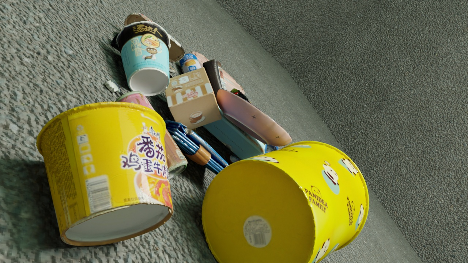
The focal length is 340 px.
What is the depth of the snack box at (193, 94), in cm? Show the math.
Edges: (182, 73), (200, 126)
Physical span ~ 11.6 cm
Apparent span = sqrt((200 - 182)**2 + (126 - 73)**2) = 56 px
Depth = focal length * physical span / apparent span = 340 * 11.6 / 56 = 70.4 cm
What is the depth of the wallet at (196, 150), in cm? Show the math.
Edges: (164, 120), (222, 169)
Physical span ~ 14.0 cm
Apparent span = sqrt((222 - 164)**2 + (169 - 120)**2) = 76 px
Depth = focal length * physical span / apparent span = 340 * 14.0 / 76 = 62.6 cm
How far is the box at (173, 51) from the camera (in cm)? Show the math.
Edges: (124, 19), (175, 72)
Physical span ~ 17.4 cm
Apparent span = sqrt((175 - 124)**2 + (72 - 19)**2) = 74 px
Depth = focal length * physical span / apparent span = 340 * 17.4 / 74 = 79.9 cm
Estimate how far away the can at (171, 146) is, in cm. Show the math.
Edges: (127, 92), (181, 172)
Physical span ~ 15.4 cm
Apparent span = sqrt((181 - 127)**2 + (172 - 92)**2) = 97 px
Depth = focal length * physical span / apparent span = 340 * 15.4 / 97 = 54.0 cm
